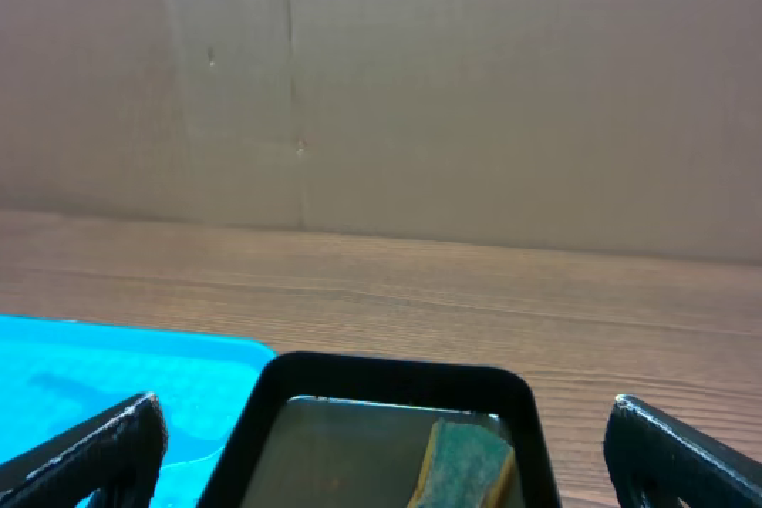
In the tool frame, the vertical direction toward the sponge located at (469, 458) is down.
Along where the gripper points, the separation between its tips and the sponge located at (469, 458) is 0.123 m.
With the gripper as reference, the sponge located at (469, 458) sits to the right.
